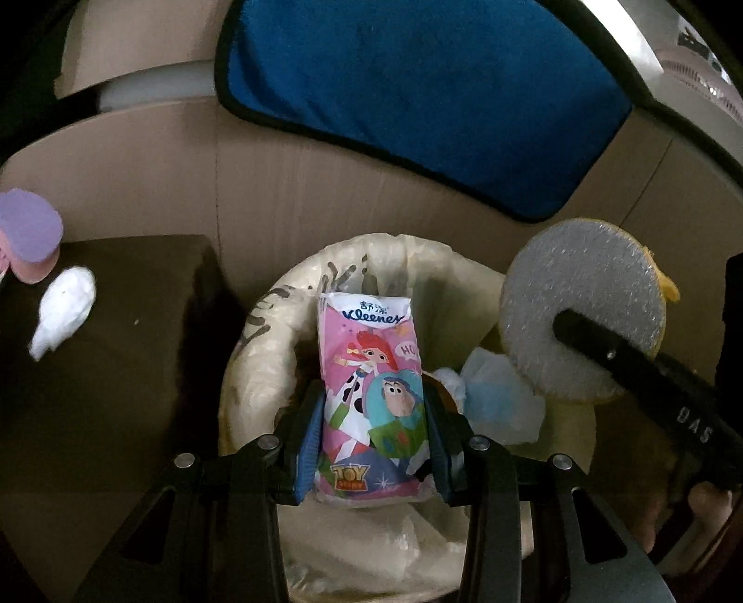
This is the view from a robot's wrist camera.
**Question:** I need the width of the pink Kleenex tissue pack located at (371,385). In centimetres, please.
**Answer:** 3.8

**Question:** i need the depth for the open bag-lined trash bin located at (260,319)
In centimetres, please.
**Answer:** 13.6

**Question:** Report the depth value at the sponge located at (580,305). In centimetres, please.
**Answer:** 12.0

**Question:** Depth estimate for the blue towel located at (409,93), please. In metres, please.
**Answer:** 0.155

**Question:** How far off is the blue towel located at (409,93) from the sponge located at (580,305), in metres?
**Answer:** 0.174

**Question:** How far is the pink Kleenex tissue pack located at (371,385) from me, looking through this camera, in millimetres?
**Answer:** 106

